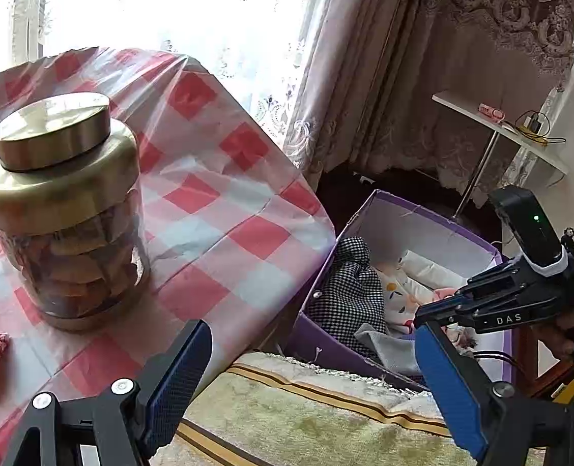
Where along the depth axis is the cushion located at (318, 436), counting from the camera? Use a full sentence. -> In this image, the depth of the cushion located at (318, 436) is roughly 14.2 cm.
What's the distance from my viewpoint to the table located at (225, 192)? Use a full sentence. -> The estimated depth of the table located at (225, 192) from the camera is 40.7 cm.
depth of the surface at (406, 397)
Use a full sentence. -> The distance between the lens and the surface at (406, 397) is 18.2 cm.
Which is further into the scene, the surface at (140, 339) or the surface at (429, 136)? Use a full sentence. -> Of the surface at (140, 339) and the surface at (429, 136), the one sitting further away is the surface at (429, 136).
Which lies at a shorter distance from the camera: the surface at (291, 25) or the surface at (396, 119)? Use a full sentence. -> Of the surface at (291, 25) and the surface at (396, 119), the camera is closer to the surface at (291, 25).
Pick the nearer of the surface at (415, 196) and the surface at (384, 2). Use a full sentence. -> Looking at the surface at (415, 196) and the surface at (384, 2), what sits nearer the lens is the surface at (384, 2).
